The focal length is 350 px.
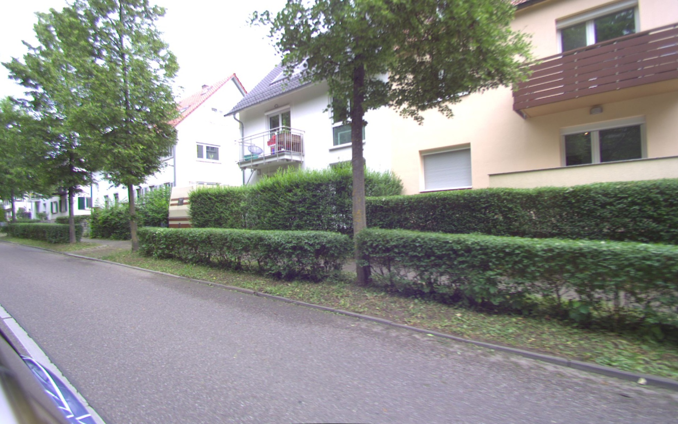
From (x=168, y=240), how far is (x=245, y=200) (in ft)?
13.8

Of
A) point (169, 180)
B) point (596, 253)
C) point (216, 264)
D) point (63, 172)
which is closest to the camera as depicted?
point (596, 253)

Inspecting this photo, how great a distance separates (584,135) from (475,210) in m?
6.22

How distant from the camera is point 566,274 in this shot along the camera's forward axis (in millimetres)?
4082

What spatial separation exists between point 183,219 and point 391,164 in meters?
11.1

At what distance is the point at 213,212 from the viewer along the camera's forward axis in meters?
15.0

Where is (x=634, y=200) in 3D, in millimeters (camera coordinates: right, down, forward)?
(5240, -166, 6147)

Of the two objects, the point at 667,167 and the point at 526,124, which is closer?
the point at 667,167

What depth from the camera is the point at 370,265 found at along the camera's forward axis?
9045 mm

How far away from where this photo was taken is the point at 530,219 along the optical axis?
7277 mm

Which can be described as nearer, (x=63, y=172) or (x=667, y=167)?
(x=667, y=167)

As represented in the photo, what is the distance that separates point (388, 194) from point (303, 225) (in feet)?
9.79

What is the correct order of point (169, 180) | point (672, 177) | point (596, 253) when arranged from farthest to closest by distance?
point (169, 180)
point (672, 177)
point (596, 253)

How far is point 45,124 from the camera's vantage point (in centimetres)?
1624

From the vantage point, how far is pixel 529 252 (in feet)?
13.7

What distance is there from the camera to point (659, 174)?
6741 mm

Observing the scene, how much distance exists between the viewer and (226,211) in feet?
47.1

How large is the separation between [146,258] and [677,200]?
13099mm

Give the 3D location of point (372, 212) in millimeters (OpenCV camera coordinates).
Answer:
(1082, 54, 9817)

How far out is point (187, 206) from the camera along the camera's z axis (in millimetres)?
17529

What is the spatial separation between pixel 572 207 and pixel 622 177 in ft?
4.63

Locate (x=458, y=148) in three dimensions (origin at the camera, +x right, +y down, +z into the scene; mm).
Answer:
(4044, -1948, 11400)

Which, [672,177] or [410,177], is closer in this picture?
[672,177]
